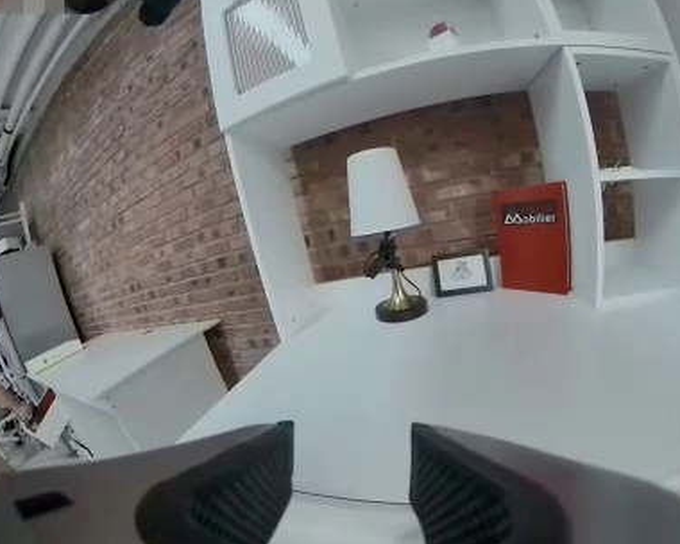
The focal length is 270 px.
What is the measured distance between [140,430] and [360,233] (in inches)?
36.42

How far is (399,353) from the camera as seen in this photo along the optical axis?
1.562 ft

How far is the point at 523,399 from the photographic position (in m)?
0.28

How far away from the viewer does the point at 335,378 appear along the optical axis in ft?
1.47

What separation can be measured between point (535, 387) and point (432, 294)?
0.45 meters

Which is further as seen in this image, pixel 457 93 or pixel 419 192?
pixel 419 192

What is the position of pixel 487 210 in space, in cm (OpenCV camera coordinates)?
(42.4, -18.3, 71.6)

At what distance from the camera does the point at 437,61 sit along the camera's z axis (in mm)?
419

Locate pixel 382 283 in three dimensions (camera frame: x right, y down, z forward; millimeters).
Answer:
(124, 34, 788)

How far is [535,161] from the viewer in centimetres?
64.0

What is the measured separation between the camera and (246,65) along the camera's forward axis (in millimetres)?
497

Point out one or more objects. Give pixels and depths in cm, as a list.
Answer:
- low white cabinet [131,374]: 71.8 cm
- red brick wall [131,195]: 114.4 cm

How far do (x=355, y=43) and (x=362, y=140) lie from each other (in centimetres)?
28.0

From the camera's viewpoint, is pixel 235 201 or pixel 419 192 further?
pixel 235 201

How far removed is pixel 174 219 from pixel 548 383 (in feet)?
4.37

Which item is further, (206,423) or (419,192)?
(419,192)

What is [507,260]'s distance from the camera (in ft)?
2.04

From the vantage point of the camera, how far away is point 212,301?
1121mm
